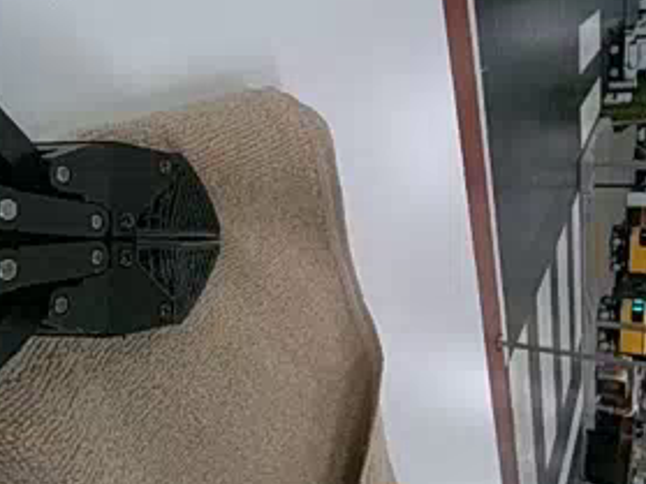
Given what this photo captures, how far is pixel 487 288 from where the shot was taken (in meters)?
3.006

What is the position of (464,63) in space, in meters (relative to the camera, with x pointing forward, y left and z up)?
(2.532, -0.737, 0.930)

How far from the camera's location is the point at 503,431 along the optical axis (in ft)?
11.381

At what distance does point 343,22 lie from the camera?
287mm

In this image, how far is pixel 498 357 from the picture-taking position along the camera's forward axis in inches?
129.70

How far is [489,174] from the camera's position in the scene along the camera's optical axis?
2901 millimetres

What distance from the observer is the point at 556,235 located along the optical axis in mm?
4450

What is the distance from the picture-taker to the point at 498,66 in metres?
2.959

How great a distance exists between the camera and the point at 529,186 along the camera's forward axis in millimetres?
3641

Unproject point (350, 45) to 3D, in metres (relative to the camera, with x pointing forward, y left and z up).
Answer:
(0.294, -0.017, 0.116)

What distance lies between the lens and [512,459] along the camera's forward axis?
3.733m

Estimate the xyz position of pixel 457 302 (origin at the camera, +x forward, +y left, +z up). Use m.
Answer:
(0.446, -0.123, -0.055)
